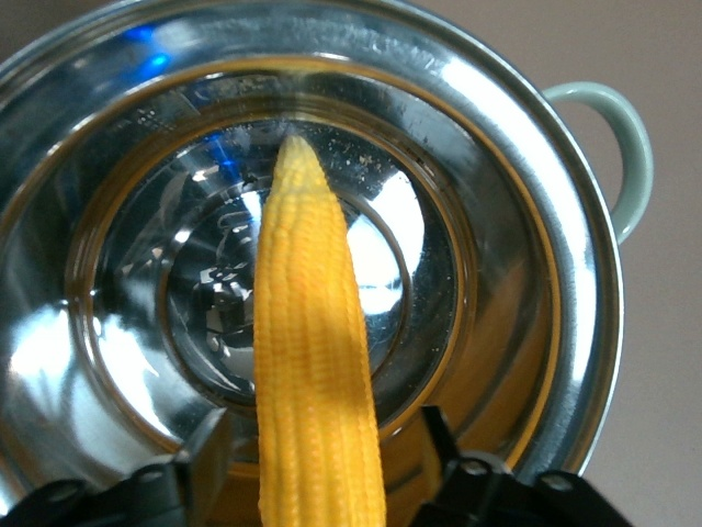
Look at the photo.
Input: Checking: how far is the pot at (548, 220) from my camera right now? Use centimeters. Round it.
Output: 15 cm
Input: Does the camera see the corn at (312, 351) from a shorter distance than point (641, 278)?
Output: yes
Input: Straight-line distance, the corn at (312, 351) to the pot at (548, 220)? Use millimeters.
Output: 96 mm
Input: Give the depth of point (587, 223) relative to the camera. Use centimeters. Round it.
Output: 15 cm
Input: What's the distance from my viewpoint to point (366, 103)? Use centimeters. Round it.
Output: 16 cm
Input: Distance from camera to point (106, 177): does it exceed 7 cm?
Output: yes
